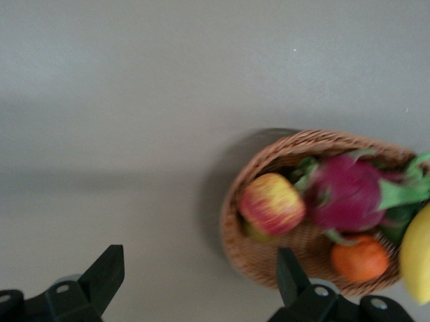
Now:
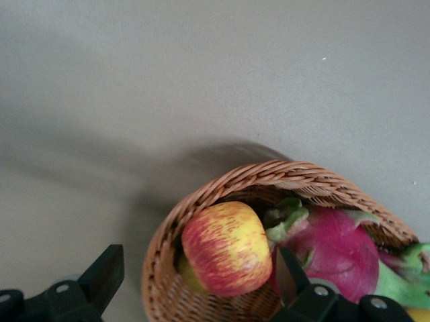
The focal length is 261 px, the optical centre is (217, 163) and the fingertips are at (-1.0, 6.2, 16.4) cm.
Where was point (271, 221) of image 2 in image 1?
[296, 177]
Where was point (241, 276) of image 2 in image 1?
[284, 216]
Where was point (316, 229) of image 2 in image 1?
[327, 173]
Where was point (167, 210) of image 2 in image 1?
[222, 196]
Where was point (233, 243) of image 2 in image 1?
[272, 198]
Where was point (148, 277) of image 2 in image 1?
[226, 242]
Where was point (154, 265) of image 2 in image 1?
[227, 232]
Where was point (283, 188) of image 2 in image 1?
[298, 153]
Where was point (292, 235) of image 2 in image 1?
[312, 182]
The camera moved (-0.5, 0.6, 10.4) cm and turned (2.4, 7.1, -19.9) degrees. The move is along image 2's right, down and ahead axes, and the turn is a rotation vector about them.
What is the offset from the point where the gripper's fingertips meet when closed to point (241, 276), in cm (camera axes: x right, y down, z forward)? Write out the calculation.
Match in image 1: (284, 216)
Lens distortion: small
With the camera's turn undone = (284, 216) rotated by (-2.4, -7.1, 19.9) degrees = (228, 240)
Parallax in y = 240 - 276 = -36 px
Pixels from centre = 240 - 163 = 77 px
Depth = (focal length · move down - pixels from centre · move ahead) / parallax = (261 · 0.6 - 77 · 10.4) / (-36) = (156.6 - 800.8) / (-36) = -644.2 / (-36) = 17.9 cm
Right of the camera = (x - centre x) · depth / focal length = (241 - 217) · 17.9 / 261 = 1.6 cm
Down from the camera = (y - centre y) · depth / focal length = (276 - 163) · 17.9 / 261 = 7.7 cm
From the fingertips = (right, down, depth) - fingertips = (1.6, 7.7, 17.9) - (-1.0, 6.2, 16.4) = (2.6, 1.5, 1.5) cm
Between the fingers? maybe
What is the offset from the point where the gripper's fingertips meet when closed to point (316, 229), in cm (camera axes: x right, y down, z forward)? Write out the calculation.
Match in image 1: (327, 173)
Lens distortion: small
With the camera's turn undone = (327, 173) rotated by (-2.4, -7.1, 19.9) degrees = (280, 213)
Parallax in x = 280 - 316 = -36 px
Pixels from centre = 280 - 217 = 63 px
Depth = (focal length · move right - pixels from centre · move ahead) / parallax = (261 · (-0.5) - 63 · 10.4) / (-36) = (-130.5 - 655.2) / (-36) = -785.7 / (-36) = 21.8 cm
Right of the camera = (x - centre x) · depth / focal length = (316 - 217) · 21.8 / 261 = 8.3 cm
Down from the camera = (y - centre y) · depth / focal length = (229 - 163) · 21.8 / 261 = 5.5 cm
From the fingertips = (right, down, depth) - fingertips = (8.3, 5.5, 21.8) - (-1.0, 6.2, 16.4) = (9.3, -0.7, 5.4) cm
Between the fingers? no
